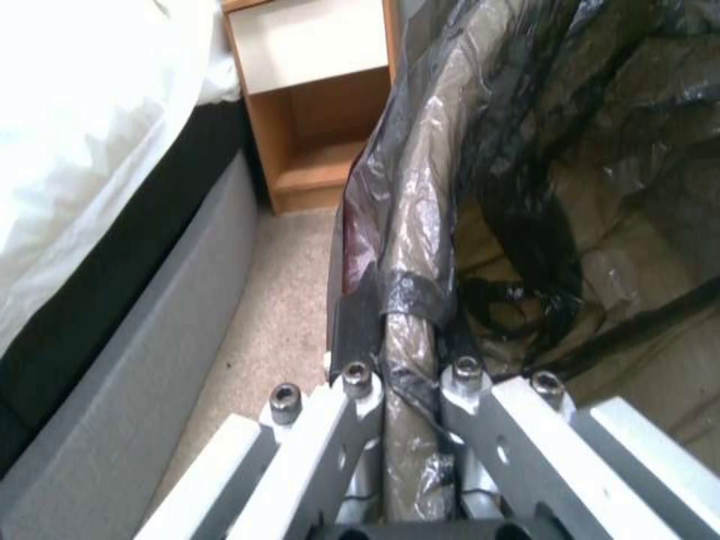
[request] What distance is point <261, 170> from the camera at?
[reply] 1080 millimeters
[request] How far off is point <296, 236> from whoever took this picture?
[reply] 1031 millimeters
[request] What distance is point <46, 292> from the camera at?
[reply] 407 millimeters
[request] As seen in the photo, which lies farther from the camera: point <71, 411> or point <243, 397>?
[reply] point <243, 397>
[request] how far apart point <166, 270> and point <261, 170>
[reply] 513 millimeters
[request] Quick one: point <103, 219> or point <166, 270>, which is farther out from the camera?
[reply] point <166, 270>
